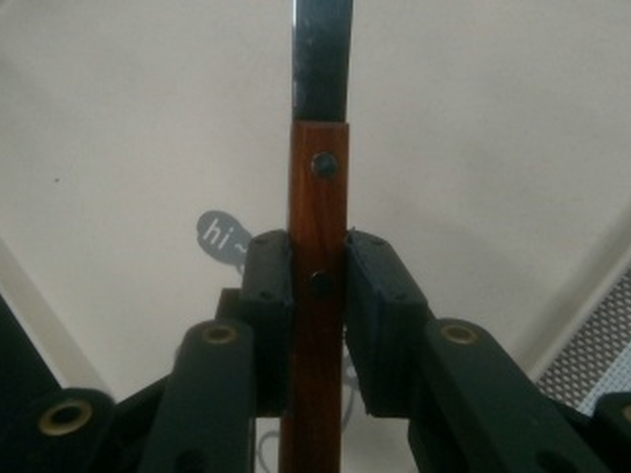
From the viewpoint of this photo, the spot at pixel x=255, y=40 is eight inches away.
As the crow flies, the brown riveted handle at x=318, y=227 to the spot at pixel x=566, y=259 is four inches.
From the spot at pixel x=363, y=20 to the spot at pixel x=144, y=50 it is five inches.
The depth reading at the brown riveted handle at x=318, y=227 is three inches.
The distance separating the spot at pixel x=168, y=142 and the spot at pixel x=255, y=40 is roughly three inches.
